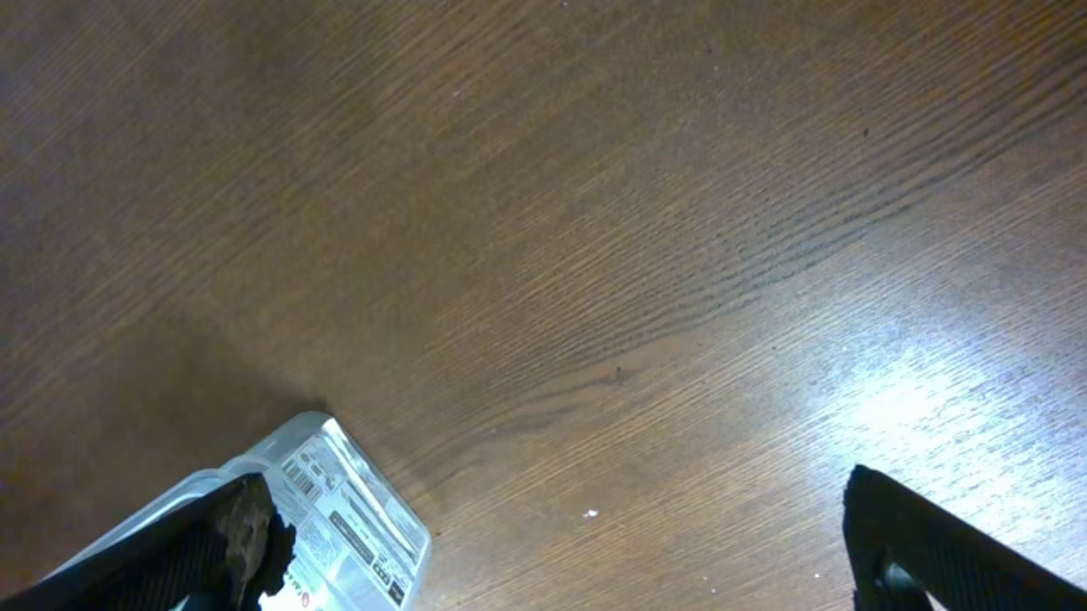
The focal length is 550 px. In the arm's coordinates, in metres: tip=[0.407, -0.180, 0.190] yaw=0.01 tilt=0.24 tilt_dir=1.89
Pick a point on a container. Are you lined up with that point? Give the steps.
Container: pixel (357, 569)
Where the gripper would land: (569, 295)
Error right in the picture ~ -0.094 m
Error up in the picture ~ -0.117 m
Picture right, in the arm's axes = (cos(yaw), sin(yaw)) = (cos(0.01), sin(0.01)) = (1.000, 0.010)
Picture up, in the arm's axes = (-sin(yaw), cos(yaw)) = (-0.010, 1.000)
Move = error right * picture right + error up * picture up = -0.094 * (1.000, 0.010) + (-0.117) * (-0.010, 1.000) = (-0.093, -0.118) m
New position = tip + move = (0.407, -0.180) + (-0.093, -0.118) = (0.314, -0.298) m
Distance to move = sqrt((-0.093)**2 + (-0.118)**2) = 0.150 m
Lined up (within 0.02 m)? 0.150 >= 0.02, so no
